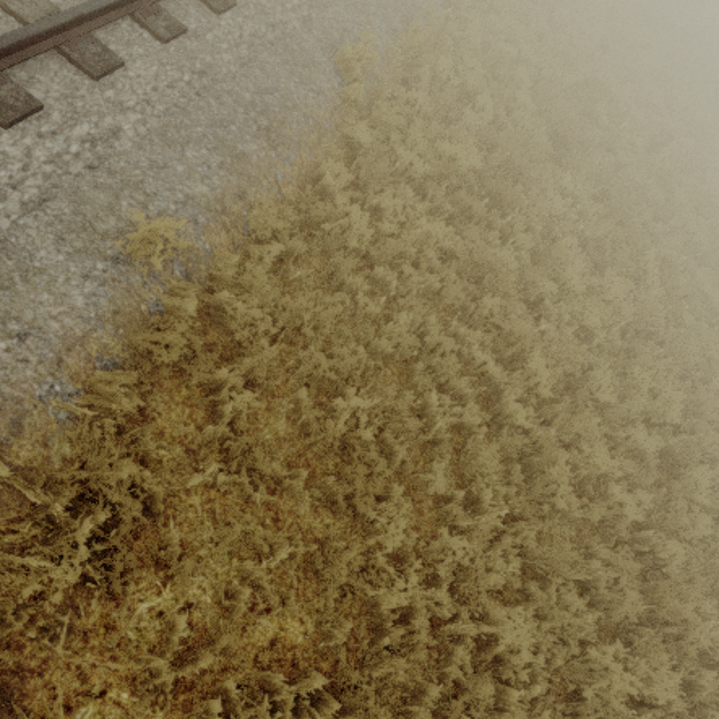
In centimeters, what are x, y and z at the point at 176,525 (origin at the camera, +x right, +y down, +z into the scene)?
(-152, 137, 419)

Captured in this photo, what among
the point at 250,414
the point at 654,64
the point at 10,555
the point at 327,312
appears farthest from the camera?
the point at 654,64

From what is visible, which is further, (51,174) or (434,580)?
(434,580)

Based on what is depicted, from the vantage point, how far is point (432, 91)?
9.51 m

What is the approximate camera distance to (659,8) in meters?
21.9

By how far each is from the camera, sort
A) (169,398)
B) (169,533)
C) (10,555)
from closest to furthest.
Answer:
(10,555) → (169,533) → (169,398)

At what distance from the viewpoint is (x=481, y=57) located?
1012cm

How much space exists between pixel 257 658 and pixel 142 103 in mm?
5180

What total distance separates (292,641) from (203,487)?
149 cm

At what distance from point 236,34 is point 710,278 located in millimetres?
10219

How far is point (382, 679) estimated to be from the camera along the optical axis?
166 inches

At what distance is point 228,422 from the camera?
15.4ft

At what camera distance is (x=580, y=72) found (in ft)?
41.8

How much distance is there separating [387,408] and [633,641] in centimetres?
415

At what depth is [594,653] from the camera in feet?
16.9

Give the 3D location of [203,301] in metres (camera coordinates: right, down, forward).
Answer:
(-1.54, -0.56, 5.09)

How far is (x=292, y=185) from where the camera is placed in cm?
635

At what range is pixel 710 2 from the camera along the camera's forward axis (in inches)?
1219

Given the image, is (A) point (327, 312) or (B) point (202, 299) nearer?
(B) point (202, 299)

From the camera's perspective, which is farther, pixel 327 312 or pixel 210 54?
pixel 210 54

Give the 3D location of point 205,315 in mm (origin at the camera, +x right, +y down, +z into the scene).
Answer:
(-1536, -421, 5117)

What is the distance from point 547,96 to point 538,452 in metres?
7.75

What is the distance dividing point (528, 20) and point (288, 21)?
8204 millimetres
